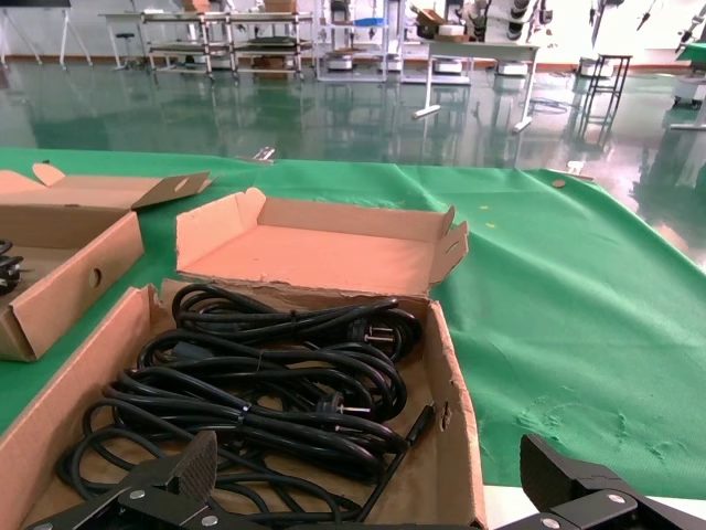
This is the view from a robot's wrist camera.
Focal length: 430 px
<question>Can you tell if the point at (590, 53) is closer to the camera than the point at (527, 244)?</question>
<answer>No</answer>
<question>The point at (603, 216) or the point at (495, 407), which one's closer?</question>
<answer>The point at (495, 407)</answer>
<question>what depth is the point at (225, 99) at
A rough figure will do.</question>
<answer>410 cm</answer>
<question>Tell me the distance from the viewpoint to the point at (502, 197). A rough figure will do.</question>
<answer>62 cm</answer>
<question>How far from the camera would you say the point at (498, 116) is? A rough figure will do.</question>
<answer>353 cm</answer>
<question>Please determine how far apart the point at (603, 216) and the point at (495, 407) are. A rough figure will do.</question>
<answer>38 cm</answer>
